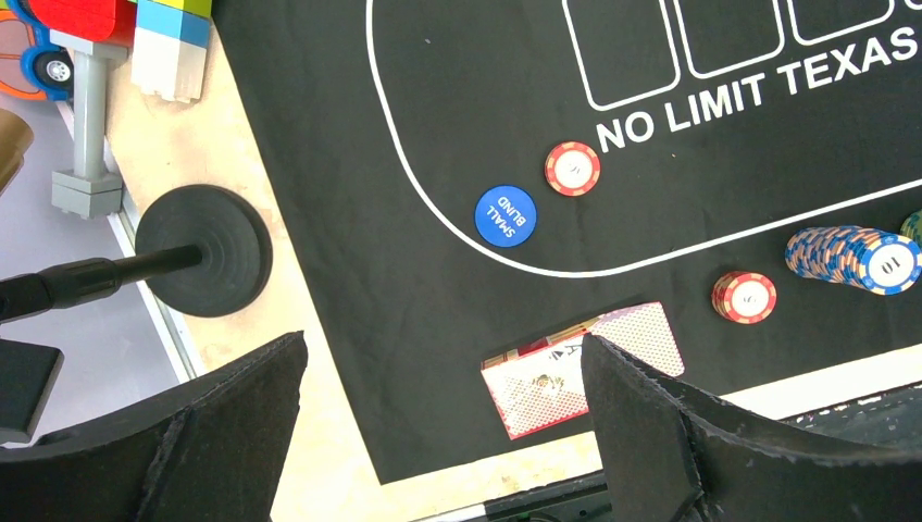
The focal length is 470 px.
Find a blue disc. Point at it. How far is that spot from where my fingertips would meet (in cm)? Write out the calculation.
Where the fingertips would meet: pixel (443, 342), depth ~ 14.8 cm
Blue disc: pixel (507, 212), depth ~ 37.1 cm
Ahead = object depth - fingertip depth = 37.1 - 14.8 = 22.3 cm
Right of the fingertips ~ 3.9 cm
Down from the fingertips ~ -6.6 cm
Distance = sqrt(ahead**2 + right**2 + down**2) = sqrt(22.3**2 + 3.9**2 + (-6.6)**2) = 23.6 cm
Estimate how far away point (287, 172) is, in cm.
37.7
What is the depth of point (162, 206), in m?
0.37
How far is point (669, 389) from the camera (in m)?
0.10
